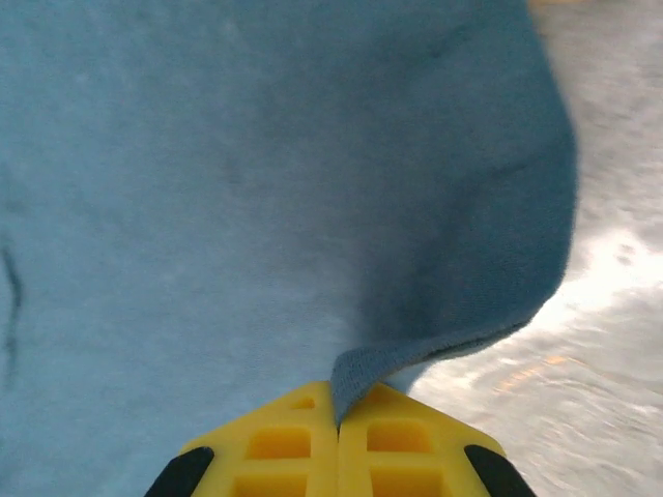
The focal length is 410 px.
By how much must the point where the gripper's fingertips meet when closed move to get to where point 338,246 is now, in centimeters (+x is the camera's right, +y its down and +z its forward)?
(0.0, -3.6, 2.4)

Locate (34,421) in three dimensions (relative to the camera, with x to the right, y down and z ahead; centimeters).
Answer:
(-14.2, 8.2, 19.1)

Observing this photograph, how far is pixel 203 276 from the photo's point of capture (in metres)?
0.14

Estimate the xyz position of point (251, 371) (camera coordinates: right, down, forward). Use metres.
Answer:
(-0.029, 0.043, 0.143)

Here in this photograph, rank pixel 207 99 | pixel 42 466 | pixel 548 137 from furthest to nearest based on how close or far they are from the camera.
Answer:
1. pixel 42 466
2. pixel 207 99
3. pixel 548 137

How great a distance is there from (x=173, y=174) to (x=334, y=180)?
0.170 ft

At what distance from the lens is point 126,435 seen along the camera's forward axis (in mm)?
178

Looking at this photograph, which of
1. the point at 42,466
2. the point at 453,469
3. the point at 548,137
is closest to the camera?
the point at 453,469

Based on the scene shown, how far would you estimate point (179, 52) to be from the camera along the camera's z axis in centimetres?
10.8

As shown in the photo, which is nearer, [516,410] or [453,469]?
[453,469]

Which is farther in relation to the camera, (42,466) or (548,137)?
(42,466)

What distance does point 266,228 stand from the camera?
0.12 m

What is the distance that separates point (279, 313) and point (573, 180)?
0.296 feet

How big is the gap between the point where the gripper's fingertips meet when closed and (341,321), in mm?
35

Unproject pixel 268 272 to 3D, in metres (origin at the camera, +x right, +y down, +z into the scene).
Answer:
(-0.020, 0.007, 0.127)

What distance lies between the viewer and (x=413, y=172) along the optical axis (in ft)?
0.34

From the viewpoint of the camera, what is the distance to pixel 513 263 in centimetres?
10.3

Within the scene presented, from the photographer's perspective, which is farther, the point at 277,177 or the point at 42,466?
the point at 42,466

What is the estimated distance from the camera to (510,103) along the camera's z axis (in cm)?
9.0

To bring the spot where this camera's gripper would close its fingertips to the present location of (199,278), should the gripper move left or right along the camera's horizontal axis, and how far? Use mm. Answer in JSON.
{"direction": "left", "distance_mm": 46}

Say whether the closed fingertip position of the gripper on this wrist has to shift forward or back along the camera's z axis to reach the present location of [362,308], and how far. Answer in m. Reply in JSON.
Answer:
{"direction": "forward", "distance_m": 0.028}

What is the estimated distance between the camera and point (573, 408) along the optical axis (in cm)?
11.4

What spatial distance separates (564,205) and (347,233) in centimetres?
5.5

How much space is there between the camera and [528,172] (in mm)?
95

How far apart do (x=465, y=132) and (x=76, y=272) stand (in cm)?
14.6

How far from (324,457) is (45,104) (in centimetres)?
13.5

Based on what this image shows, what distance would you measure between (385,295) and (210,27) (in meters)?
0.09
